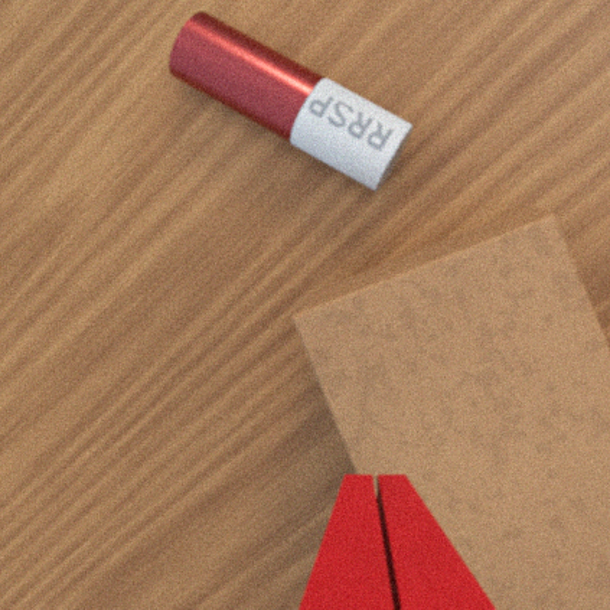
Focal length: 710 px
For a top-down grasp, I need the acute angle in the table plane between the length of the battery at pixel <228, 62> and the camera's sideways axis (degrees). 29
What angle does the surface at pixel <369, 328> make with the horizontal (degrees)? 0
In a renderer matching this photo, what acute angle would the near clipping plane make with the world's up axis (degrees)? 74
